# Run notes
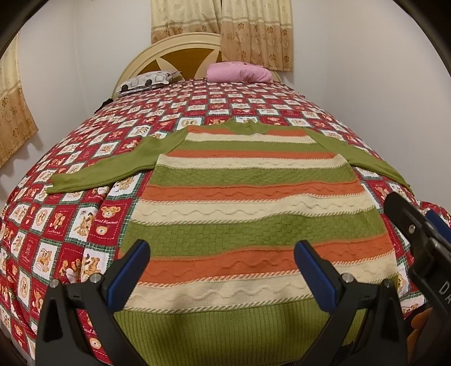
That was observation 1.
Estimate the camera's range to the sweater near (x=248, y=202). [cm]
24.1 centimetres.
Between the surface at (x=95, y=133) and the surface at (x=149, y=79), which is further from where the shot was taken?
The surface at (x=149, y=79).
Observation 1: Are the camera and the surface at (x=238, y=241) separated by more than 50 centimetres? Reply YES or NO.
NO.
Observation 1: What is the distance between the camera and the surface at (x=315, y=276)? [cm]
7.4 centimetres.
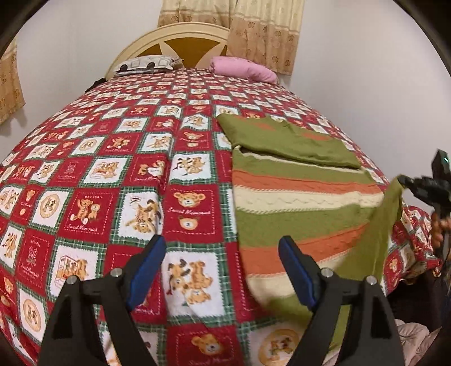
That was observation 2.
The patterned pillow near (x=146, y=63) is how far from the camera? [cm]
102.0 centimetres.
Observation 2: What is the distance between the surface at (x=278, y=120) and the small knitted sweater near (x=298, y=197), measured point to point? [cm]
38.2 centimetres.
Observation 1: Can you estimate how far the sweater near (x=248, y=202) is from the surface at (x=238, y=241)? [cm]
6.3 centimetres.
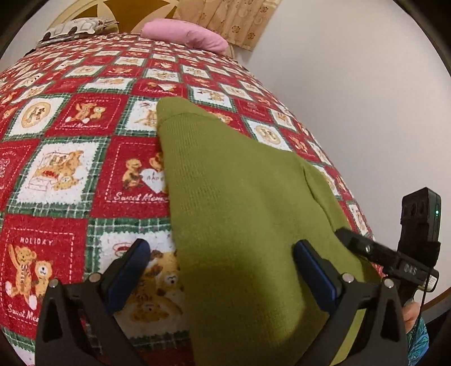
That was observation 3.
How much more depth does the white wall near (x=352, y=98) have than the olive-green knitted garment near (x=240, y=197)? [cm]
76.7 centimetres.
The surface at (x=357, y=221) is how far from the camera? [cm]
24.8 centimetres.
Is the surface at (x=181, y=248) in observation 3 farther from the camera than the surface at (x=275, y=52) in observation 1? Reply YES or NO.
NO.
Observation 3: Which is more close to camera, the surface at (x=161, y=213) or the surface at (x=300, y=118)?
The surface at (x=161, y=213).
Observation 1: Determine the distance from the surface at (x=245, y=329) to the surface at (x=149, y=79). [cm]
163.3 centimetres.
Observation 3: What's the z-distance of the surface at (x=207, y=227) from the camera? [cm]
9.5 centimetres.
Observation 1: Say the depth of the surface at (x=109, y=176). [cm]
31.7 centimetres.
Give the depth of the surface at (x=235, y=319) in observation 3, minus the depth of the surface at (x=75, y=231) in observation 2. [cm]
-9.0 centimetres.
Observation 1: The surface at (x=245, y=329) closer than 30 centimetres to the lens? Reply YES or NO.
YES.
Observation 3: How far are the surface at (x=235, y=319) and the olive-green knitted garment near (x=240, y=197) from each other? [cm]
7.4 centimetres.
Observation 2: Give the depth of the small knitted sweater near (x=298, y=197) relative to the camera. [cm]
24.3 centimetres.
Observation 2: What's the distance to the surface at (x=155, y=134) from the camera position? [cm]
35.2 centimetres.
